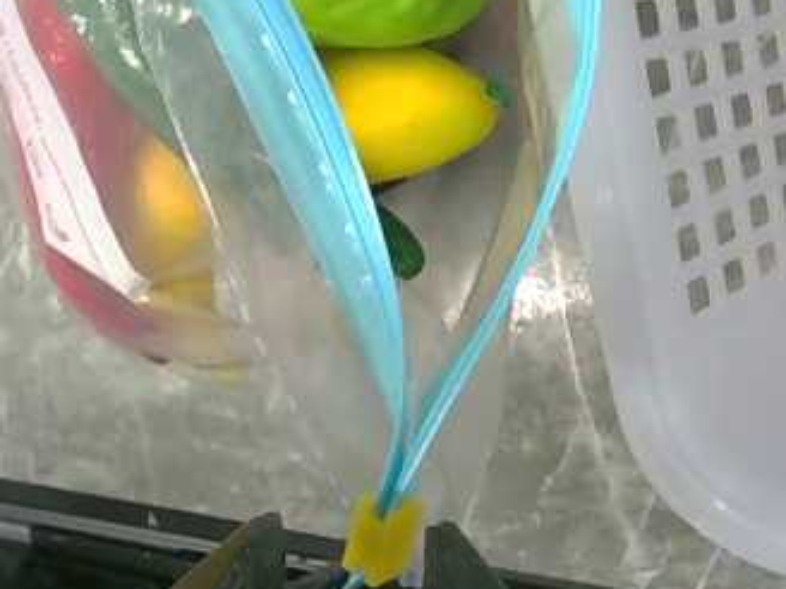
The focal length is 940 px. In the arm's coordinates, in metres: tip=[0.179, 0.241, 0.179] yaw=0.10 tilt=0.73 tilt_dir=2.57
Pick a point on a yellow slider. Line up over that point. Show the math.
Yellow slider: at (384, 537)
Spot straight below the gripper: (384, 519)
Error right in the picture ≈ 0.000 m
Error up in the picture ≈ -0.003 m
Picture right, in the arm's axes = (cos(yaw), sin(yaw)) = (cos(0.10), sin(0.10)) = (0.995, 0.100)
Picture up, in the arm's axes = (-sin(yaw), cos(yaw)) = (-0.100, 0.995)
Move = error right × picture right + error up × picture up = 0.000 × (0.995, 0.100) + (-0.003) × (-0.100, 0.995) = (0.000, -0.003) m
New position = tip + move = (0.179, 0.241) + (0.000, -0.003) = (0.179, 0.238) m
Length of the move = √(0.000² + (-0.003)²) = 0.003 m
Lined up before the move (within 0.02 m)? 0.003 < 0.02, so yes
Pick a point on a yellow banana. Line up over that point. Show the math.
Yellow banana: at (415, 106)
Spot straight below the gripper: (384, 519)
Error right in the picture ≈ -0.035 m (measured in the arm's xy plane; from this camera angle, the point appears right of the landing spot)
Error up in the picture ≈ 0.058 m
Picture right, in the arm's axes = (cos(yaw), sin(yaw)) = (cos(0.10), sin(0.10)) = (0.995, 0.100)
Picture up, in the arm's axes = (-sin(yaw), cos(yaw)) = (-0.100, 0.995)
Move = error right × picture right + error up × picture up = -0.035 × (0.995, 0.100) + 0.058 × (-0.100, 0.995) = (-0.041, 0.054) m
New position = tip + move = (0.179, 0.241) + (-0.041, 0.054) = (0.138, 0.295) m
Length of the move = √((-0.041)² + 0.054²) = 0.068 m
Lined up before the move (within 0.02 m)? 0.068 ≥ 0.02, so no
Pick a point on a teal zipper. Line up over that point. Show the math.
Teal zipper: at (310, 130)
Spot straight below the gripper: (384, 519)
Error right in the picture ≈ -0.015 m
Error up in the picture ≈ 0.061 m
Picture right, in the arm's axes = (cos(yaw), sin(yaw)) = (cos(0.10), sin(0.10)) = (0.995, 0.100)
Picture up, in the arm's axes = (-sin(yaw), cos(yaw)) = (-0.100, 0.995)
Move = error right × picture right + error up × picture up = -0.015 × (0.995, 0.100) + 0.061 × (-0.100, 0.995) = (-0.021, 0.059) m
New position = tip + move = (0.179, 0.241) + (-0.021, 0.059) = (0.158, 0.300) m
Length of the move = √((-0.021)² + 0.059²) = 0.063 m
Lined up before the move (within 0.02 m)? 0.063 ≥ 0.02, so no
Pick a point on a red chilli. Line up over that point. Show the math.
Red chilli: at (58, 61)
Spot straight below the gripper: (384, 519)
Error right in the picture ≈ -0.089 m
Error up in the picture ≈ 0.067 m
Picture right, in the arm's axes = (cos(yaw), sin(yaw)) = (cos(0.10), sin(0.10)) = (0.995, 0.100)
Picture up, in the arm's axes = (-sin(yaw), cos(yaw)) = (-0.100, 0.995)
Move = error right × picture right + error up × picture up = -0.089 × (0.995, 0.100) + 0.067 × (-0.100, 0.995) = (-0.095, 0.058) m
New position = tip + move = (0.179, 0.241) + (-0.095, 0.058) = (0.084, 0.299) m
Length of the move = √((-0.095)² + 0.058²) = 0.111 m
Lined up before the move (within 0.02 m)? 0.111 ≥ 0.02, so no
